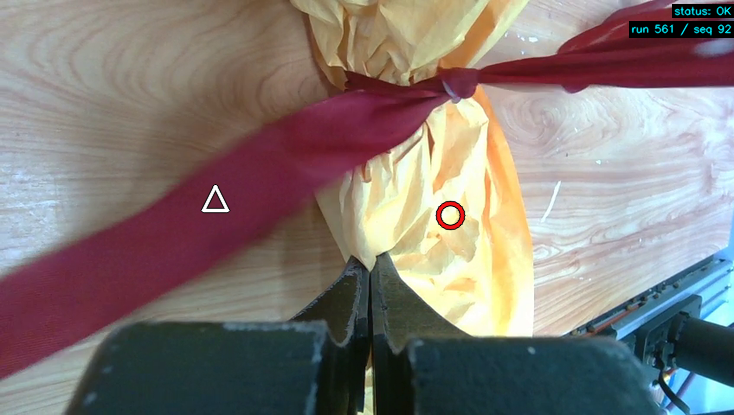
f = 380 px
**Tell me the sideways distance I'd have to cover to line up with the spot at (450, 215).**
33 mm to the right

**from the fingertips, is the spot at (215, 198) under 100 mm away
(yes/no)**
Yes

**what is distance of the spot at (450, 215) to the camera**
154 mm

